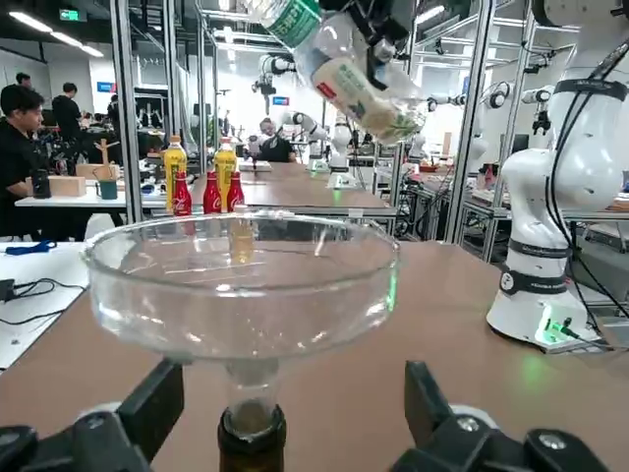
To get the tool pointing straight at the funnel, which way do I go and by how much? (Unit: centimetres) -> left by 1.1 centimeters and up by 4.2 centimeters
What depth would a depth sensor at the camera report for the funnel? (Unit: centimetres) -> around 11.0 centimeters
